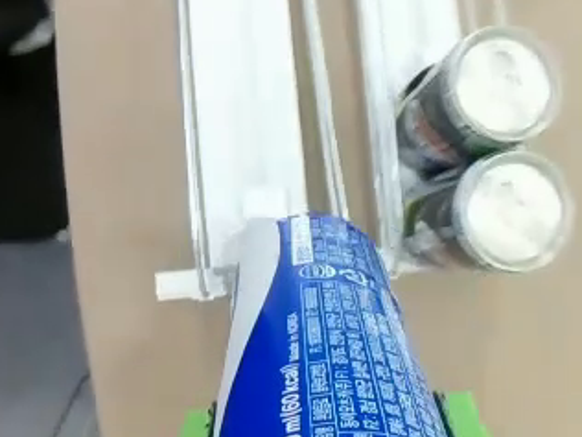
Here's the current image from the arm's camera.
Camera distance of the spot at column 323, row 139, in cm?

43.4 centimeters

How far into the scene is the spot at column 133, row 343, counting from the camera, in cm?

43.1 centimeters

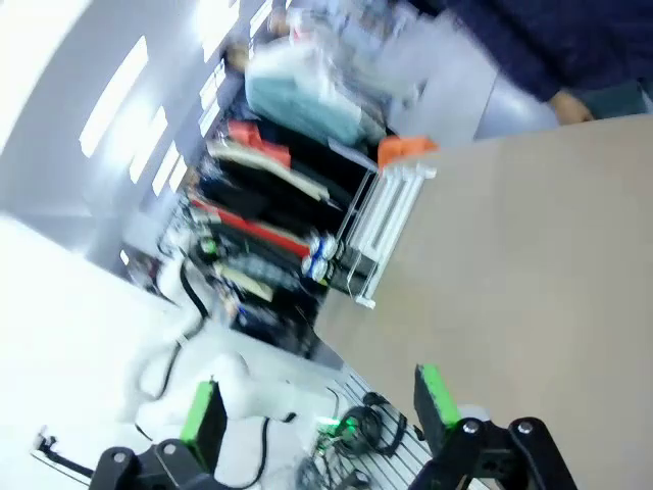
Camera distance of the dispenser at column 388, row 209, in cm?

101.0 centimeters

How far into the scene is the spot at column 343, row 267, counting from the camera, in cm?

89.9 centimeters

